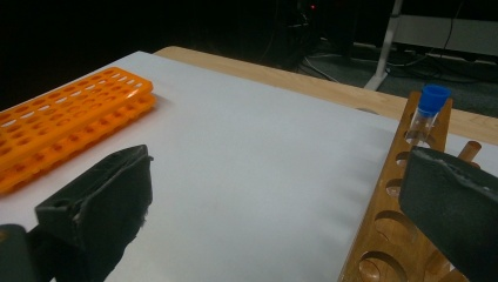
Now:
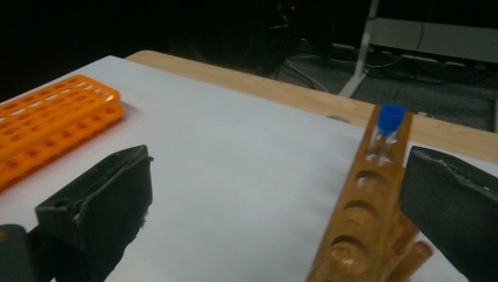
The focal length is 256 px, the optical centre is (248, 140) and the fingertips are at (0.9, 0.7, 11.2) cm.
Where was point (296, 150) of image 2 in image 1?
[326, 141]
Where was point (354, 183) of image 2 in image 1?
[393, 164]
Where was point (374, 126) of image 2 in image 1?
[414, 108]
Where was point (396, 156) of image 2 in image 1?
[436, 140]
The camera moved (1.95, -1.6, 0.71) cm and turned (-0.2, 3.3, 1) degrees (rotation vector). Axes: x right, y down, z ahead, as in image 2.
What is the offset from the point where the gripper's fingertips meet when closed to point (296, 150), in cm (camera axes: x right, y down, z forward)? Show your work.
Same point in image 1: (326, 141)
Lens distortion: small
Corrected for the turn = (326, 141) rotated by (0.2, -3.3, -1) degrees = (310, 139)
Parallax in x = 310 - 296 = 14 px
Pixels from centre = 310 - 248 = 62 px
Depth = (focal length * move right - pixels from centre * move ahead) / parallax = (256 * 1.95 - 62 * 0.71) / 14 = (499.2 - 44.02) / 14 = 455.18 / 14 = 32.5 cm
Right of the camera = (x - centre x) * depth / focal length = (296 - 248) * 32.5 / 256 = 6.1 cm
Down from the camera = (y - centre y) * depth / focal length = (150 - 140) * 32.5 / 256 = 1.3 cm
From the fingertips = (right, down, depth) - fingertips = (6.1, 1.3, 32.5) - (0.9, 0.7, 11.2) = (5.2, 0.6, 21.3) cm
Between the fingers? no
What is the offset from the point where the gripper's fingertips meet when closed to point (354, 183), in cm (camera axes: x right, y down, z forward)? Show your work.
Same point in image 1: (393, 164)
Lens distortion: small
Corrected for the turn = (393, 164) rotated by (0.2, -3.3, -1) degrees = (374, 160)
Parallax in y = 160 - 183 = -23 px
Pixels from centre = 160 - 140 = 20 px
Depth = (focal length * move down - pixels from centre * move ahead) / parallax = (256 * (-1.6) - 20 * 0.71) / (-23) = (-409.6 - 14.2) / (-23) = -423.8 / (-23) = 18.4 cm
Right of the camera = (x - centre x) * depth / focal length = (354 - 248) * 18.4 / 256 = 7.6 cm
Down from the camera = (y - centre y) * depth / focal length = (183 - 140) * 18.4 / 256 = 3.1 cm
From the fingertips = (right, down, depth) - fingertips = (7.6, 3.1, 18.4) - (0.9, 0.7, 11.2) = (6.7, 2.4, 7.2) cm
Between the fingers? no
